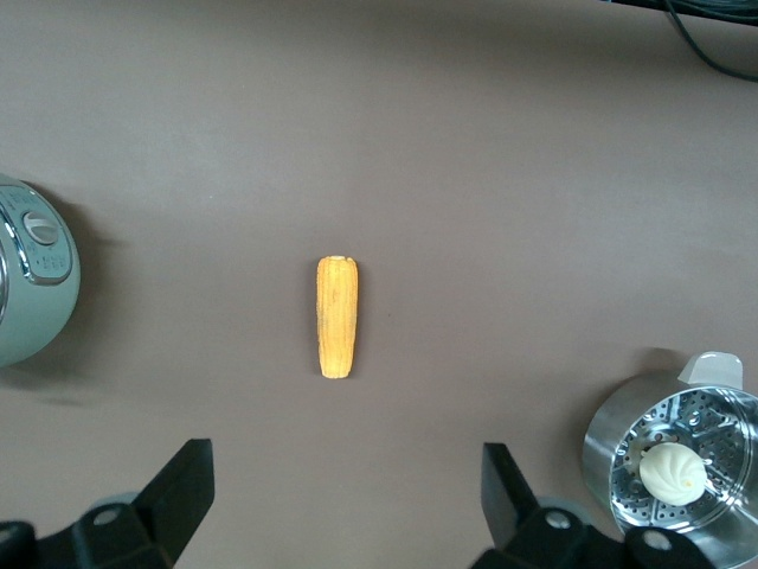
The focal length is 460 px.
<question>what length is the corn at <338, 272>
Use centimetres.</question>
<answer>Roughly 15.3 cm.</answer>
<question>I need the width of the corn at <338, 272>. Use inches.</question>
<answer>I'd say 1.8 in.</answer>
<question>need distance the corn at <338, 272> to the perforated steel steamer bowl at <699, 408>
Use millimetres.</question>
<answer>roughly 524 mm</answer>
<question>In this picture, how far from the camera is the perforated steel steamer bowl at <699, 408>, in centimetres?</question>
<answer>The camera is 62.0 cm from the perforated steel steamer bowl at <699, 408>.</answer>
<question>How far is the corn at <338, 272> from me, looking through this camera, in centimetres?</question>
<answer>It's roughly 56.2 cm from the lens.</answer>
